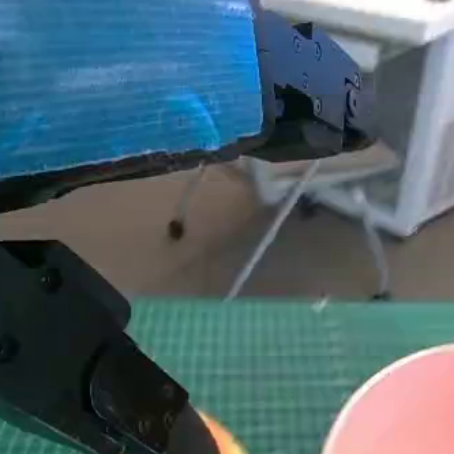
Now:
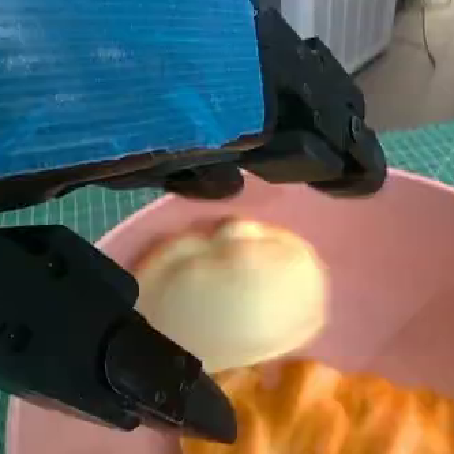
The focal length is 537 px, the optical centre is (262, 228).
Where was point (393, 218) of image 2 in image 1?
out of view
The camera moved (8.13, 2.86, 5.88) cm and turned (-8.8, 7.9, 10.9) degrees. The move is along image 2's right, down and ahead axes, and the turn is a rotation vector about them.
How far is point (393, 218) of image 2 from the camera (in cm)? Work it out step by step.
Same point in image 1: out of view, so can't triangulate
Estimated depth ~ 24.2 cm
